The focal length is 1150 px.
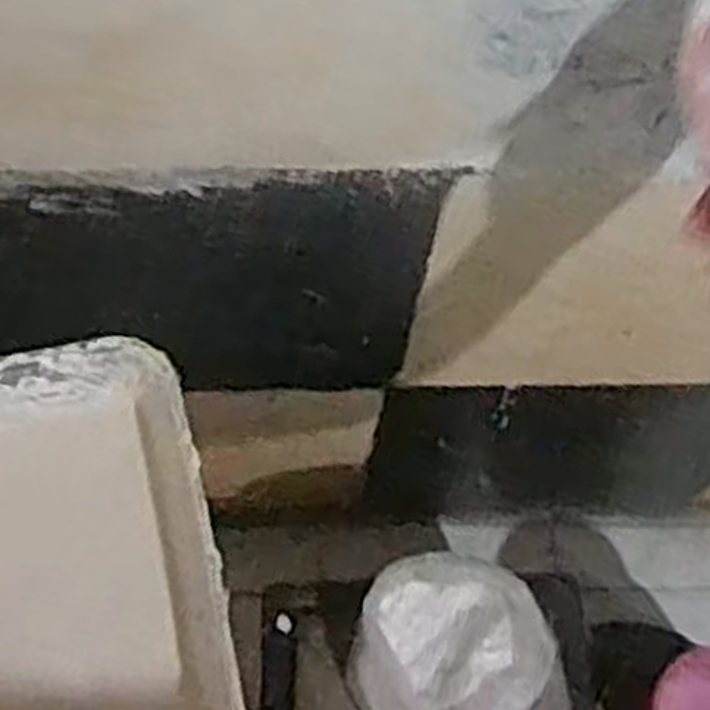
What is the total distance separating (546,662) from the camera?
1.00 meters

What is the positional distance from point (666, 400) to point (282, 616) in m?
0.59

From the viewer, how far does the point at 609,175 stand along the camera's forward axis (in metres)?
0.68

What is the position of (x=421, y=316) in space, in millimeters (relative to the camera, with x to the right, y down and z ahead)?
(49, -30, 864)

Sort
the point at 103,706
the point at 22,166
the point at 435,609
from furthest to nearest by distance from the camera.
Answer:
1. the point at 435,609
2. the point at 22,166
3. the point at 103,706

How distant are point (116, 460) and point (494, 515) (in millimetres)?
1083

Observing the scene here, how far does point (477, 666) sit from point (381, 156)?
0.53 m

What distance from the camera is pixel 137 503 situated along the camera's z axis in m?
0.46

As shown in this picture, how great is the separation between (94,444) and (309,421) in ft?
2.20

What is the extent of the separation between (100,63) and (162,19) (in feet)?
0.17

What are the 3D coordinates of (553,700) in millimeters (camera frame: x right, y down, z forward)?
(167, 288, 1026)

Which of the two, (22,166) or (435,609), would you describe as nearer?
(22,166)

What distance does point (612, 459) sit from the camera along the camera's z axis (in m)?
1.46

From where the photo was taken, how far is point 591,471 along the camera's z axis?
1.47 meters

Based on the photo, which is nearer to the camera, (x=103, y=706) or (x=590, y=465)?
(x=103, y=706)

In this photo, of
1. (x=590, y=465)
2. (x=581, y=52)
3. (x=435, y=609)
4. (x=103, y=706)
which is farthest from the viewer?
(x=590, y=465)

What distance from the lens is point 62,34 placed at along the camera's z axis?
1.747 feet

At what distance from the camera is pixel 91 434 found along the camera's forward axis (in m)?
0.46

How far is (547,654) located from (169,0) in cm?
68.4

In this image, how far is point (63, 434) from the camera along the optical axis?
1.507ft

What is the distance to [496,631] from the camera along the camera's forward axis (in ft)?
3.34

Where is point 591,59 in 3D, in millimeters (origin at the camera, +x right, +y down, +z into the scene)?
(119, -148, 567)

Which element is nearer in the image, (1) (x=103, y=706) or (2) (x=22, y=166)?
(1) (x=103, y=706)
